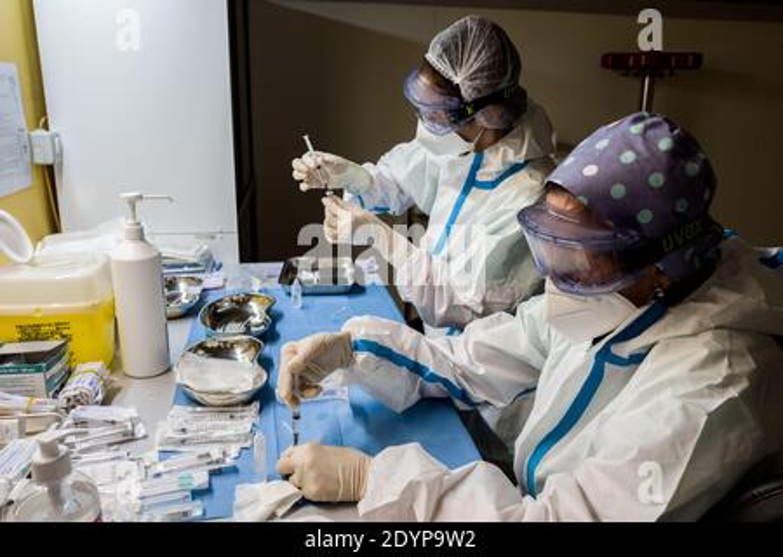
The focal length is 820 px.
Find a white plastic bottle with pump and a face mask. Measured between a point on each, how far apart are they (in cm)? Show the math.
White plastic bottle with pump: pixel (140, 298), depth ≈ 112.7 cm
Face mask: pixel (585, 314), depth ≈ 99.0 cm
Offset across the image ≈ 58.2 cm
Depth offset = 112.7 − 99.0 = 13.7 cm
Straight-line distance = √(offset across the image² + depth offset²) = √(58.2² + 13.7²) = 59.8 cm
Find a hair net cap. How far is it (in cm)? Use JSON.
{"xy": [644, 181], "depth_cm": 89.9}
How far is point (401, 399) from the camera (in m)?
1.116
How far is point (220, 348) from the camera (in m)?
1.238
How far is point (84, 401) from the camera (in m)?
1.054
